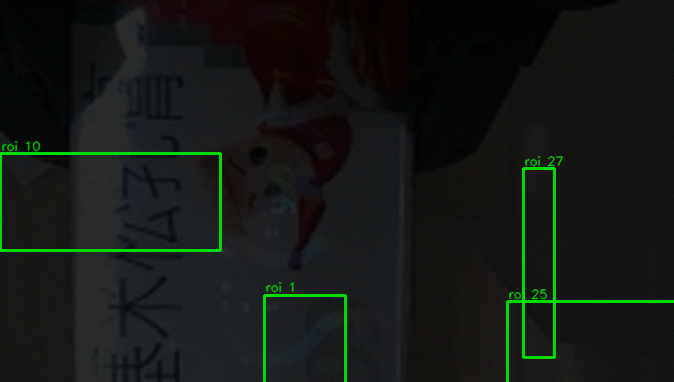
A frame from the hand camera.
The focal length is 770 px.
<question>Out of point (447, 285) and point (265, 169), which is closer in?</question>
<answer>point (265, 169)</answer>
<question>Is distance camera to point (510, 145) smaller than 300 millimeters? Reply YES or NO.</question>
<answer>YES</answer>
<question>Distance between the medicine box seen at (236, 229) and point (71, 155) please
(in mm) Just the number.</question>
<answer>21</answer>
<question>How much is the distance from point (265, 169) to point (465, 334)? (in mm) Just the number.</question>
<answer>126</answer>
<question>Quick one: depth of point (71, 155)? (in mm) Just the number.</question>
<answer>89</answer>
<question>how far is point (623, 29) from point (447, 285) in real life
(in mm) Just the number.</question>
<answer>78</answer>
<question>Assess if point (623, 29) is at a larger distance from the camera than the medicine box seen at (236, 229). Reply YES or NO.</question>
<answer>YES</answer>
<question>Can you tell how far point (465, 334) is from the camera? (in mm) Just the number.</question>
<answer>201</answer>
